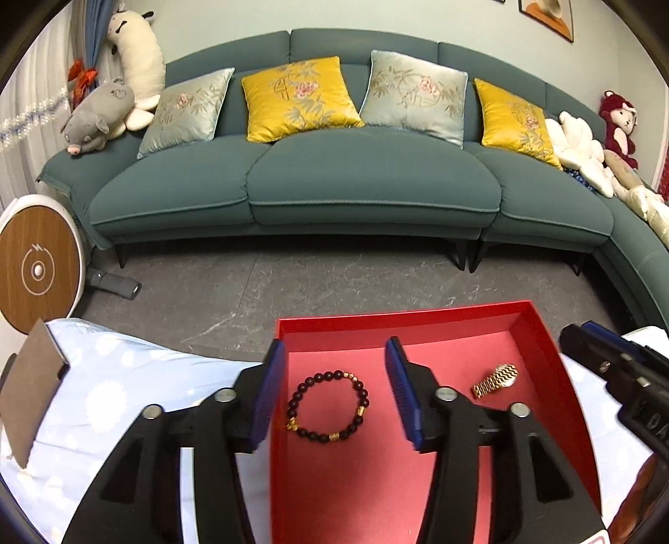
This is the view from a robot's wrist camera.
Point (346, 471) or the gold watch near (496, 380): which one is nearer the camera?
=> Point (346, 471).
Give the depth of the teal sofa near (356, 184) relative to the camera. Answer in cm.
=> 59.2 centimetres.
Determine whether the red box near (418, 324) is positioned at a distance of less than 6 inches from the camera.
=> No.
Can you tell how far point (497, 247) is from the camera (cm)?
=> 96.6 centimetres.
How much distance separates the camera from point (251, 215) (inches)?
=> 26.0 inches.
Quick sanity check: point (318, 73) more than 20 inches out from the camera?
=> Yes.
